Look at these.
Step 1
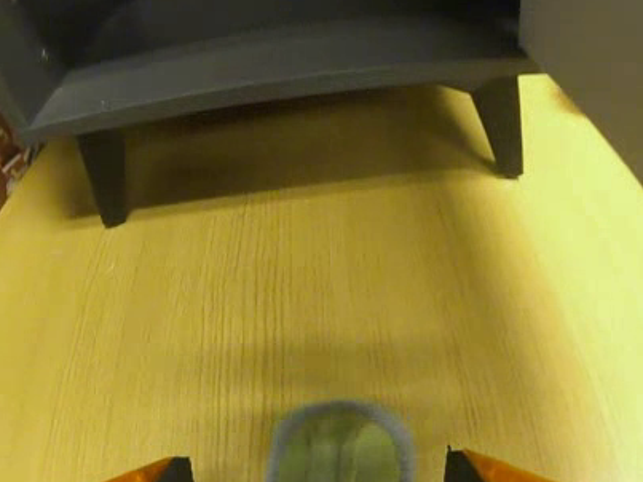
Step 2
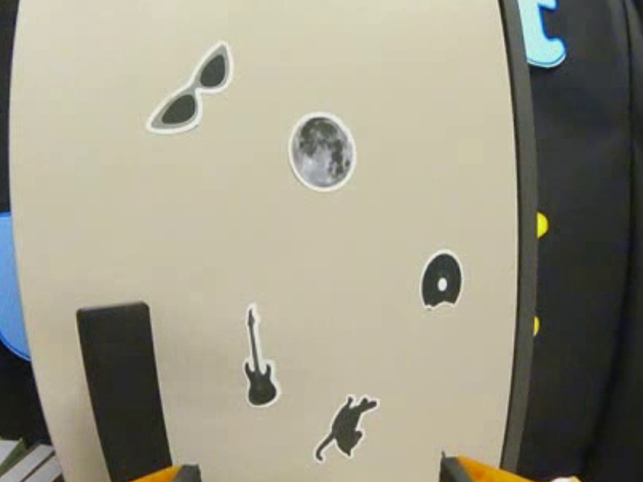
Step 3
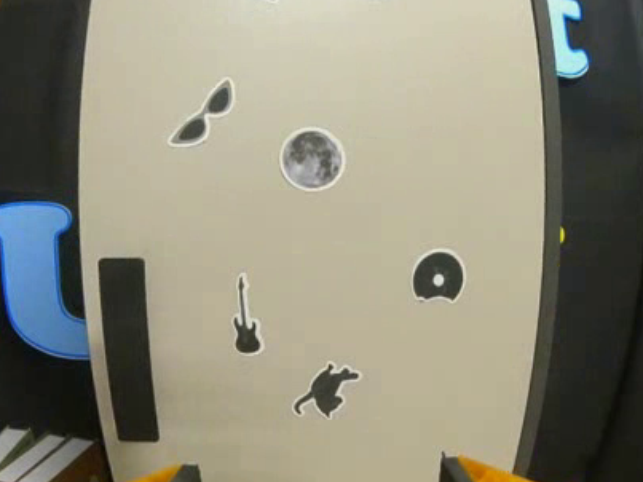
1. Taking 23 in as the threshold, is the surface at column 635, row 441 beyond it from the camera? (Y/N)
Y
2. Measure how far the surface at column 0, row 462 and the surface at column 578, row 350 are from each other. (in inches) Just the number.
51.0
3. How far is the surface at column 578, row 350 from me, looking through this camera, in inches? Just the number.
48.5
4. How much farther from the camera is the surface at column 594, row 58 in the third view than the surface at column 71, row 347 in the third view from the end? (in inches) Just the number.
30.0
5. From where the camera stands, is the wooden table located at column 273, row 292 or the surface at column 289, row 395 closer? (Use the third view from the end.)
surface at column 289, row 395
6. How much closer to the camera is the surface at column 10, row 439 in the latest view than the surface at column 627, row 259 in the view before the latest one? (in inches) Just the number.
27.8
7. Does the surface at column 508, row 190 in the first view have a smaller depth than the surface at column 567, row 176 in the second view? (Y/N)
Y
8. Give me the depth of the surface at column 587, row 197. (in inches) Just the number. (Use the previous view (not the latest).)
46.7
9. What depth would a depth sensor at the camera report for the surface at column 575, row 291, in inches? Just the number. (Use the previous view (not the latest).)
48.2
